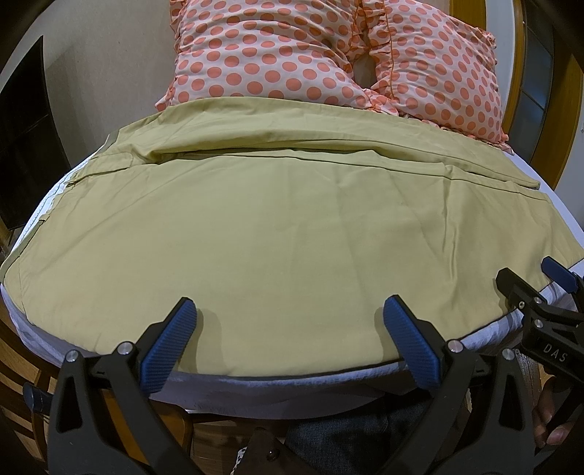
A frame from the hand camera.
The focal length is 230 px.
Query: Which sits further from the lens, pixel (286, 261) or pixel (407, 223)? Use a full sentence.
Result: Between pixel (286, 261) and pixel (407, 223), the one that lies farther from the camera is pixel (407, 223).
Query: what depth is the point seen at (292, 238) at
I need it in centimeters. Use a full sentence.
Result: In this image, the depth of the point seen at (292, 238) is roughly 14.8 cm.
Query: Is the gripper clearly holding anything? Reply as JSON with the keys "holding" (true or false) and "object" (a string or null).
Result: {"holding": false, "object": null}
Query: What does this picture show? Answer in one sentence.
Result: A bed with a plain khaki cover and polka-dot pillows, seen from its side with dark gripper fingers with blue pads in the foreground.
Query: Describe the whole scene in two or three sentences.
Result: A bed is spread with a smooth olive-beige cover that is folded back along the far side, with pink and red polka-dot pillows behind it. A pale sheet shows along the bed's edge, and dark fabric and a brown floor are visible below. Black gripper fingers with blue pads reach in from the bottom and the right.
